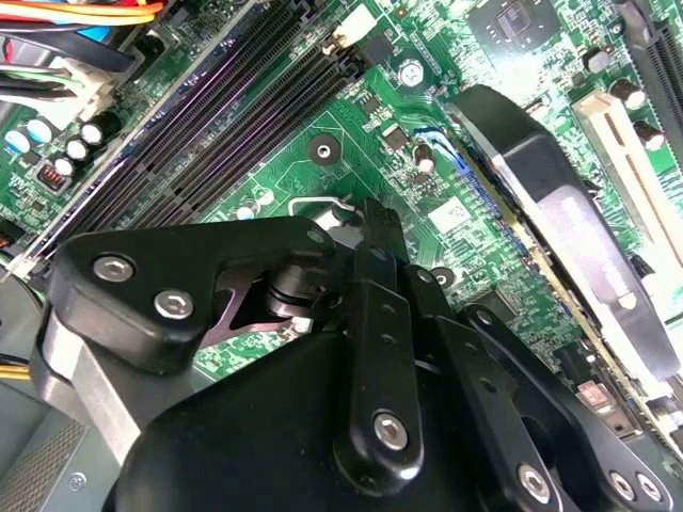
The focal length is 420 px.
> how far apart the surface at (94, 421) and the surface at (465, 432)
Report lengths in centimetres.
6.6 cm
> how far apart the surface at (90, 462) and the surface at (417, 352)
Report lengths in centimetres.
14.0 cm
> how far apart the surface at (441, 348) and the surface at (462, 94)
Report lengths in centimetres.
6.9 cm
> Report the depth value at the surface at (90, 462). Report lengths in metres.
0.160 m
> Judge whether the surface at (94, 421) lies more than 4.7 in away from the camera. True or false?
false
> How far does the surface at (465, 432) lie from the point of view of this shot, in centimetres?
7.6 cm
